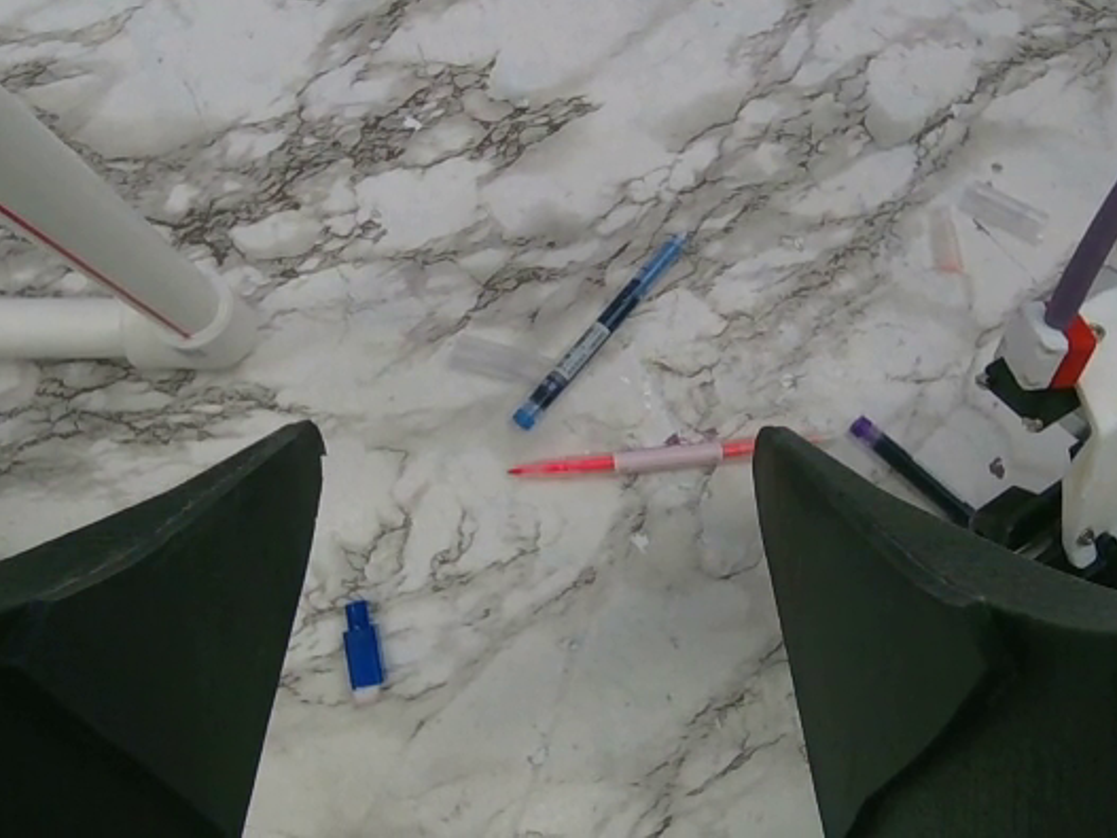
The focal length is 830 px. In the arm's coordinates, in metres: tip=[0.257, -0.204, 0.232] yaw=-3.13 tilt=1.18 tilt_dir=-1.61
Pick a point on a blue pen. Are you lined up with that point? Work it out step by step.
Blue pen: at (660, 264)
Spot straight below the gripper: (506, 534)
Error right in the image: about 0.069 m
Error up in the image: about 0.122 m
Image right, in the arm's axes = (cos(yaw), sin(yaw)) = (cos(-3.13), sin(-3.13)) = (-1.000, -0.012)
Image up, in the arm's axes = (-sin(yaw), cos(yaw)) = (0.012, -1.000)
Move = error right * image right + error up * image up = 0.069 * (-1.000, -0.012) + 0.122 * (0.012, -1.000) = (-0.068, -0.123) m
Target = tip + move = (0.257, -0.204) + (-0.068, -0.123) = (0.189, -0.327) m
Length of the move = sqrt((-0.068)^2 + (-0.123)^2) = 0.141 m
Lined up (within 0.02 m)? 0.141 >= 0.02, so no
